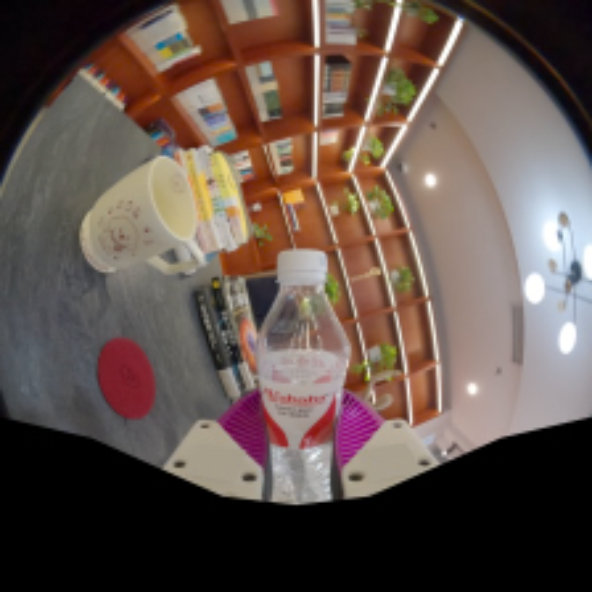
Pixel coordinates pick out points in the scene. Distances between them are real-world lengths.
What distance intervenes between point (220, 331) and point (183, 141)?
5.622 feet

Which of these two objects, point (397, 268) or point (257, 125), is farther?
point (397, 268)

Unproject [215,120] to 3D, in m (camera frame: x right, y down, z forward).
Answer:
(-0.549, -1.180, 1.141)

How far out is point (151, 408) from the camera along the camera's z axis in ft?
0.660

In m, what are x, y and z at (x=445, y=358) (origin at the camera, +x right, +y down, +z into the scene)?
(1.785, 0.755, 2.284)

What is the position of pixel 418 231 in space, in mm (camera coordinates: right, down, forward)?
(1371, -720, 2272)

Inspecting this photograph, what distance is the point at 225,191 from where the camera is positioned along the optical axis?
0.404m

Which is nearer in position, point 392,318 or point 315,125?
point 315,125

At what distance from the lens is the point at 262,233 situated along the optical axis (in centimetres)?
242.7

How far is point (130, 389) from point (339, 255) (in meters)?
2.342

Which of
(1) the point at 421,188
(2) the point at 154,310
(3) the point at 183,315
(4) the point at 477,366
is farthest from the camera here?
(1) the point at 421,188

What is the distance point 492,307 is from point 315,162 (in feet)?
7.003

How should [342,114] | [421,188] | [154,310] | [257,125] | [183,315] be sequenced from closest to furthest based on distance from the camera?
[154,310], [183,315], [257,125], [342,114], [421,188]

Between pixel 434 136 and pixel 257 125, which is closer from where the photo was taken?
pixel 257 125

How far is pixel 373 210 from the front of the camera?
2.295 m

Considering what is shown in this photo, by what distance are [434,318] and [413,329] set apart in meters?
0.291

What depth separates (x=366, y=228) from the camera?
8.038 ft

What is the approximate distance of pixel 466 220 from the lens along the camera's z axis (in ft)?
4.988

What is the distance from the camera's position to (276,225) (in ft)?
8.338

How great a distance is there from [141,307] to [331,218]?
239.1 cm

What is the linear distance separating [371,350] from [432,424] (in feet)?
4.602

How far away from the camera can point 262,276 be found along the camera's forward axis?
1097mm

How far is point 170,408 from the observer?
234 millimetres
